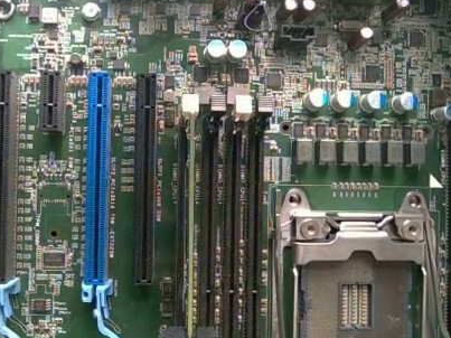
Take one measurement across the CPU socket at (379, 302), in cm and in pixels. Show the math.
Physical size: about 7.7 cm
Edge pixels: (272, 301), (441, 304)
Size in pixels = sqrt((441 - 272)^2 + (304 - 301)^2) = 169 px
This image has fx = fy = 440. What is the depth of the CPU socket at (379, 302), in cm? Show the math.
Distance from the camera = focal length * physical size / size in pixels = 440 * 7.7 / 169 = 20.0 cm
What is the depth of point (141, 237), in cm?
19.3
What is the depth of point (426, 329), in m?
0.199
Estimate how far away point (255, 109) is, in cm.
18.8
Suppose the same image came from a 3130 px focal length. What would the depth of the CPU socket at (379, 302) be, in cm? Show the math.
Distance from the camera = focal length * physical size / size in pixels = 3130 * 7.7 / 169 = 142.6 cm
